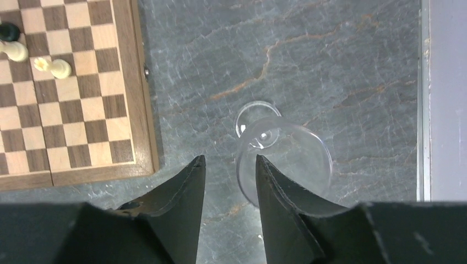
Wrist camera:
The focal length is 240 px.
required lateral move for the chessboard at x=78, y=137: left
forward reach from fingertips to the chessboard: 117mm
